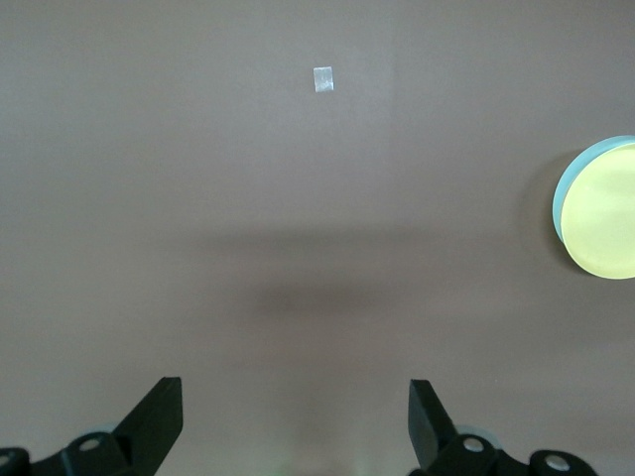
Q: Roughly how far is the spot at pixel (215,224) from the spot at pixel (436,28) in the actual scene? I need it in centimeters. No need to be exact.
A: 39 centimeters
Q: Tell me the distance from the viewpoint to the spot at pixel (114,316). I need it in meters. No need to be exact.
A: 0.58 meters
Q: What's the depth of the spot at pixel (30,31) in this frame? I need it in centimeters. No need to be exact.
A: 49 centimeters
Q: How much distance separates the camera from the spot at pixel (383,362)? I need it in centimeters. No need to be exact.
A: 59 centimeters
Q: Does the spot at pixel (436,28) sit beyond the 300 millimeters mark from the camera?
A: Yes
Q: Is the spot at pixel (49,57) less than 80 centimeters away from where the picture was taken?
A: Yes
